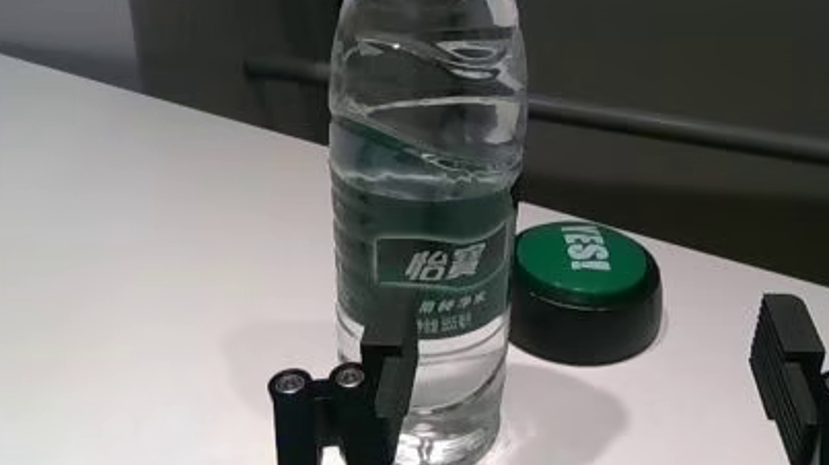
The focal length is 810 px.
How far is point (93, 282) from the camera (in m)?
0.385
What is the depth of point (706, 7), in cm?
84.1
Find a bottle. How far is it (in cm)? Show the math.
Position in the image: (430, 101)
Edges: (330, 142), (521, 142)
Span in the image = 521 − 330 = 191 px
Physical span ≈ 5.8 cm
Distance = focal length × physical span ÷ span in the image = 810 × 5.8 ÷ 191 = 24.6 cm
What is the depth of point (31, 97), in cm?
56.4
